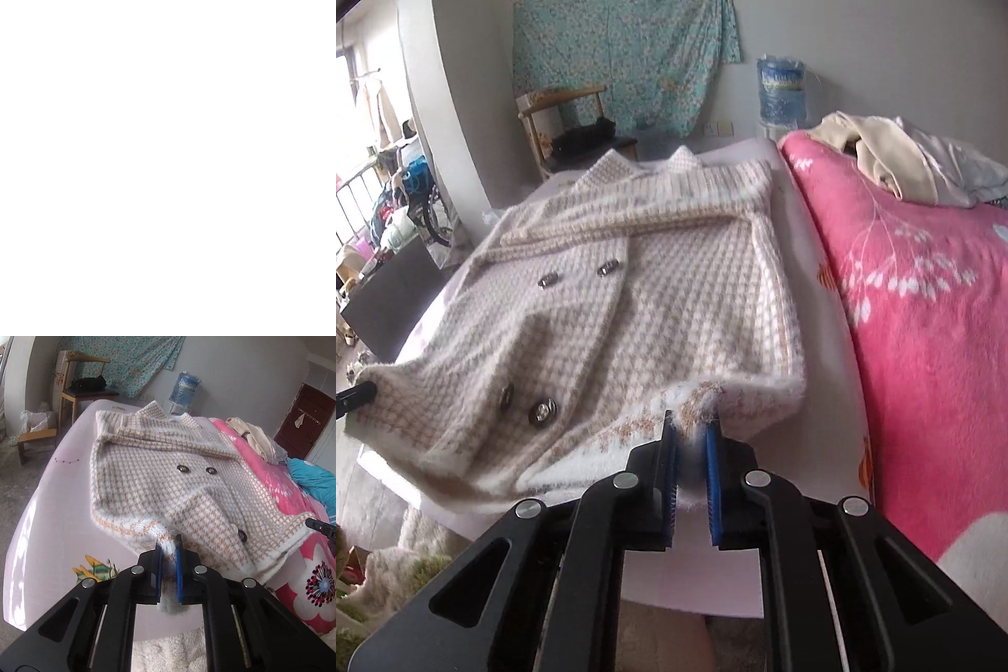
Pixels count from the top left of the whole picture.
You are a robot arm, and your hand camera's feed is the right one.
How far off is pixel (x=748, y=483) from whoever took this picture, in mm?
Around 72 millimeters.
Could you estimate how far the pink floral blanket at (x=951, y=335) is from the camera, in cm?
Around 18.6 centimeters.
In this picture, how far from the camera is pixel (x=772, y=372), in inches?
Around 8.8 inches.
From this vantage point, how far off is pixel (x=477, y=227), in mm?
Around 1504 millimeters.
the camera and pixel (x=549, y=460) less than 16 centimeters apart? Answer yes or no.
No.
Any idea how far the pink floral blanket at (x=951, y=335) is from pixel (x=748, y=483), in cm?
Around 24.1 centimeters.
